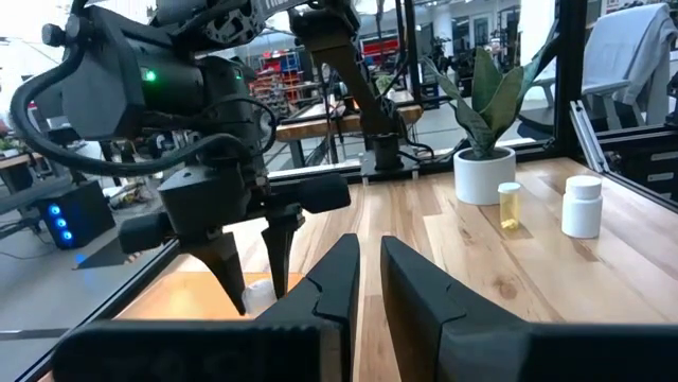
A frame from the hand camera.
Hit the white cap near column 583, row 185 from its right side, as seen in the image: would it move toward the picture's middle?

yes

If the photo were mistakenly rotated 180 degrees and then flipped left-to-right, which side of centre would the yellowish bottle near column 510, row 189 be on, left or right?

right

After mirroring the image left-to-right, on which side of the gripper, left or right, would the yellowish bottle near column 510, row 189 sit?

left

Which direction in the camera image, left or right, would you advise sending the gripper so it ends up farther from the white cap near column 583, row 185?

left

